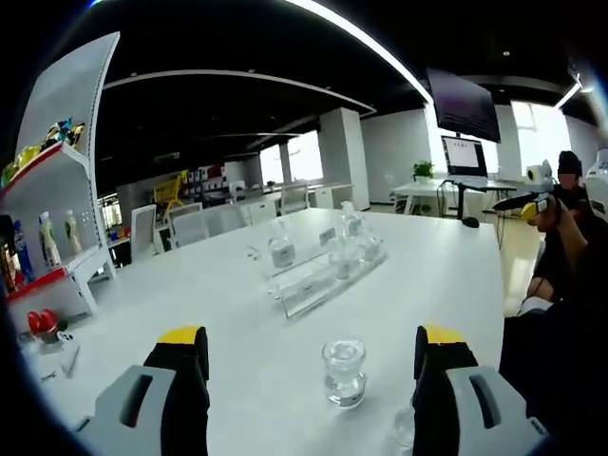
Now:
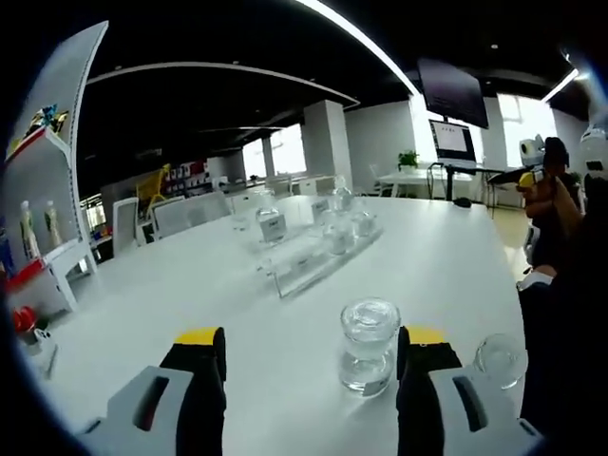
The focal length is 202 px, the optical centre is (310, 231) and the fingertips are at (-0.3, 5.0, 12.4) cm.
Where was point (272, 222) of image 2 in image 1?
[282, 251]
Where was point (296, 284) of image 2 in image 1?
[302, 306]
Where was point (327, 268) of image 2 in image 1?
[332, 291]
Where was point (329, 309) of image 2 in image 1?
[329, 332]
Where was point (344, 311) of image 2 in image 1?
[325, 348]
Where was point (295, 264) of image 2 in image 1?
[301, 290]
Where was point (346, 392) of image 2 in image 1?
[329, 404]
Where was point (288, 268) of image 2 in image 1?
[294, 292]
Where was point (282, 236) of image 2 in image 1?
[291, 262]
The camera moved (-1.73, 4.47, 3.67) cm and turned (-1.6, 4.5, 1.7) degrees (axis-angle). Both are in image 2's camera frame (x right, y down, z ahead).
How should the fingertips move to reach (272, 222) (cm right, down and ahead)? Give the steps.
In image 1: (282, 251)
Lens distortion: small
Corrected for the turn = (282, 251) rotated by (1.6, -4.5, -1.7) degrees = (266, 247)
Disparity in y = 247 - 222 = 25 px
Pixels from centre = 247 - 231 = 16 px
Depth = (focal length * move down - pixels from centre * move ahead) / disparity = (202 * 4.47 - 16 * 3.67) / 25 = (902.94 - 58.72) / 25 = 844.22 / 25 = 33.8 cm
Right of the camera = (x - centre x) * depth / focal length = (272 - 310) * 33.8 / 202 = -6.4 cm
Down from the camera = (y - centre y) * depth / focal length = (222 - 231) * 33.8 / 202 = -1.5 cm
Offset = (right, down, depth) - fingertips = (-6.4, -1.5, 33.8) - (-0.3, 5.0, 12.4) = (-6.1, -6.5, 21.4) cm
If I closed now, would that point be between the fingertips? no
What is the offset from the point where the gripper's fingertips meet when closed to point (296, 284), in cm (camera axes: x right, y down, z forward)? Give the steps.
In image 1: (302, 306)
Lens distortion: too large to triangulate
Depth by eye: about 31.6 cm
Right of the camera: about -2.1 cm
Down from the camera: about 8.5 cm
Offset = (right, down, depth) - fingertips = (-2.1, 8.5, 31.6) - (-0.3, 5.0, 12.4) = (-1.8, 3.5, 19.2) cm
If I closed now, would that point be between the fingertips? no
